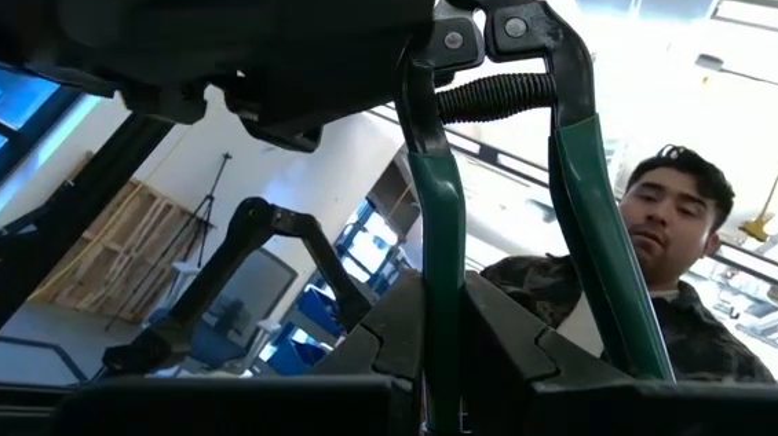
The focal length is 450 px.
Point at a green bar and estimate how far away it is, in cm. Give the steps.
Location: (613, 263)
Endpoints: (576, 265), (631, 249)
Apparent size = √((631 - 576)² + (265 - 249)²) = 57 px
Actual size ≈ 1.1 cm
Distance from the camera = focal length · actual size / apparent size = 450 · 1.1 / 57 = 8.7 cm
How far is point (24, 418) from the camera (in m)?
0.558
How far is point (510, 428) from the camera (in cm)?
6.3
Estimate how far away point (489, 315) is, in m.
0.079
